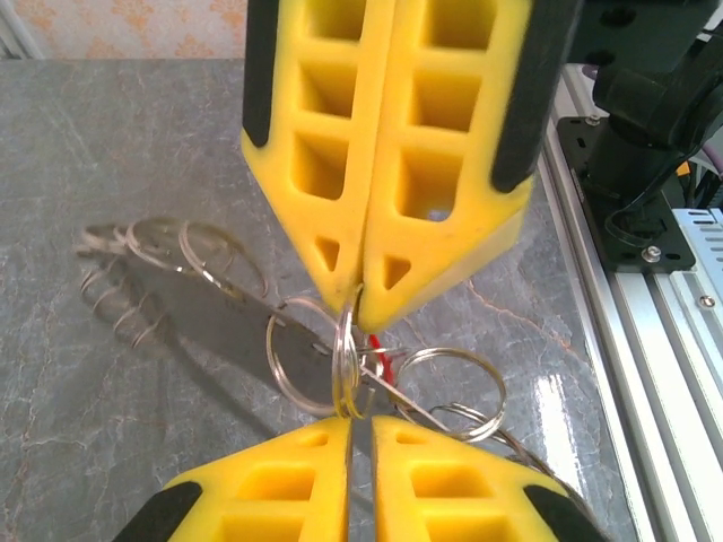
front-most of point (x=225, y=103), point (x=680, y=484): Point (x=680, y=484)
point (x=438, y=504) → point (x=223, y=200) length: 15.9 in
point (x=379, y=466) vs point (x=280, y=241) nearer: Point (x=379, y=466)
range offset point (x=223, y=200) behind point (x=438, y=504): 14.4 in
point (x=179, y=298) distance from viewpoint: 14.1 in
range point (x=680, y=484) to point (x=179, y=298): 14.4 in
